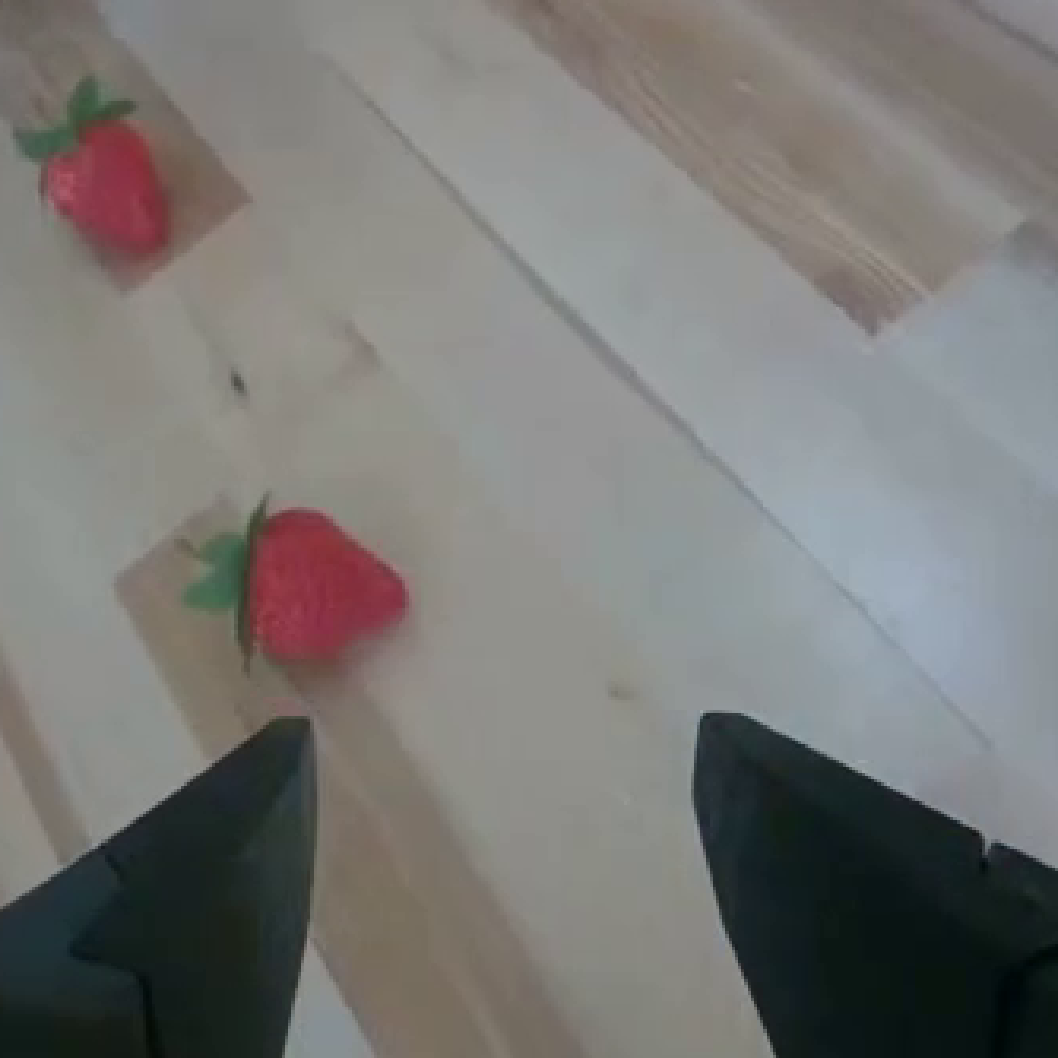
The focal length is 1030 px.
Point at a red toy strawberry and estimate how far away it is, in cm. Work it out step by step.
Position in the image: (102, 188)
Endpoints: (47, 201), (146, 151)
Size in the image = √((146 - 47)² + (201 - 151)²) = 111 px
Real size ≈ 3.1 cm
Depth = focal length · real size / size in the image = 1030 · 3.1 / 111 = 28.8 cm
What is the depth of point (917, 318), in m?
0.226
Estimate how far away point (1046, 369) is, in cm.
21.4
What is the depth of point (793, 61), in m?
0.256
